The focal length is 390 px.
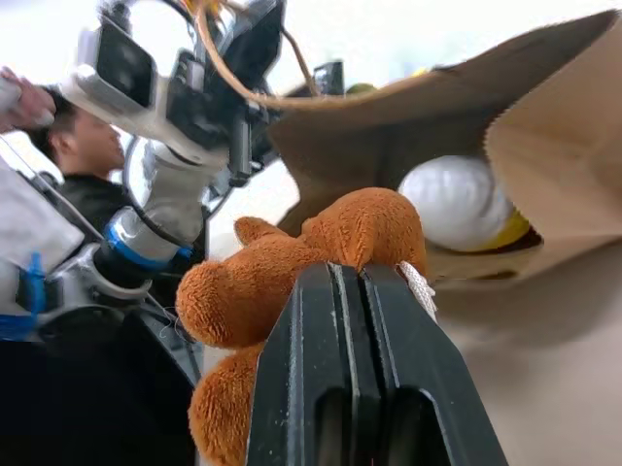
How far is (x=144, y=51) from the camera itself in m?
0.23

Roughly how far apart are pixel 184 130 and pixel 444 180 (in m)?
0.17

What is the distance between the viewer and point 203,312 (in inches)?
3.71

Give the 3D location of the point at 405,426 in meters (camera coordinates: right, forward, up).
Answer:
(0.015, 0.059, -0.029)

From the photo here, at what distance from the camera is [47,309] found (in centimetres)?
34.2

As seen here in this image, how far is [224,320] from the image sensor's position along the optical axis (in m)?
0.10

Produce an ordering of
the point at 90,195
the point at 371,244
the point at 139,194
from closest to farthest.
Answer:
the point at 371,244
the point at 139,194
the point at 90,195

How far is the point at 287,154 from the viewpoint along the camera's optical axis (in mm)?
252

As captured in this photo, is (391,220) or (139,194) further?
(139,194)

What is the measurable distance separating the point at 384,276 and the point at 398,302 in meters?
0.01

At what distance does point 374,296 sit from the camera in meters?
0.07

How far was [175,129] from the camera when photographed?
0.801ft

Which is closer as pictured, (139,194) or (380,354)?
(380,354)

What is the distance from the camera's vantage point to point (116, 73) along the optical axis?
8.27 inches

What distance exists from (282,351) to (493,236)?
19.3 cm

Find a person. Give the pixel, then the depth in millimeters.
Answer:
[67,156], 916 millimeters

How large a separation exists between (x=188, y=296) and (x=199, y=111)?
0.18 meters

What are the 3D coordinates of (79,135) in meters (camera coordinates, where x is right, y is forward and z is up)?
(-0.544, 0.908, 0.239)
